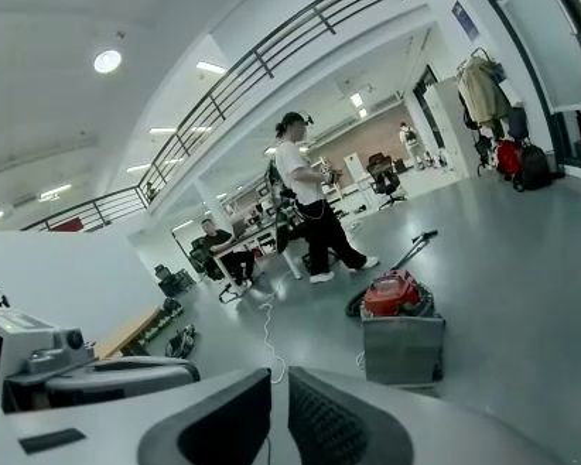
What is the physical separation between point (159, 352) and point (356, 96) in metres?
6.461

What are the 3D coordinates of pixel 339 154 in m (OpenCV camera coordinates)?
(1.875, -2.963, 7.979)

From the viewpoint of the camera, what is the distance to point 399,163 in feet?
24.080

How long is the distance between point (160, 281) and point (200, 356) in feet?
16.809

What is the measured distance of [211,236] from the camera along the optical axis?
340.4 cm

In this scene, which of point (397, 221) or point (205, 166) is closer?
point (397, 221)

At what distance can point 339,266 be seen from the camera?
2364 mm

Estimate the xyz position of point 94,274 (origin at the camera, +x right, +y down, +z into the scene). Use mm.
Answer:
(-3472, 648, 2874)

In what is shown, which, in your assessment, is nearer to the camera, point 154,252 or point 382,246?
point 382,246

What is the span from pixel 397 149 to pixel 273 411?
27.624 ft

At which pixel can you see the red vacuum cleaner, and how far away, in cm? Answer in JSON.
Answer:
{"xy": [392, 294], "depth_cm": 78.4}

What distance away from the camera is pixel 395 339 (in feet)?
2.231

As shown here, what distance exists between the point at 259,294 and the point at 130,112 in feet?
18.530

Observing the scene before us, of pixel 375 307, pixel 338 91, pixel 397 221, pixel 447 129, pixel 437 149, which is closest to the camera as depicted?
pixel 375 307

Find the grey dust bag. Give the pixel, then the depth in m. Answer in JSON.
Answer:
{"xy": [405, 349], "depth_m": 0.670}

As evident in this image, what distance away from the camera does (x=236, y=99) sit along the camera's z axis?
3.980 meters

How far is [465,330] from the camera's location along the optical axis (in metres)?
0.849

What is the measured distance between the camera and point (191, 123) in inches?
177.51

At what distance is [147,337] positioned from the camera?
10.274ft
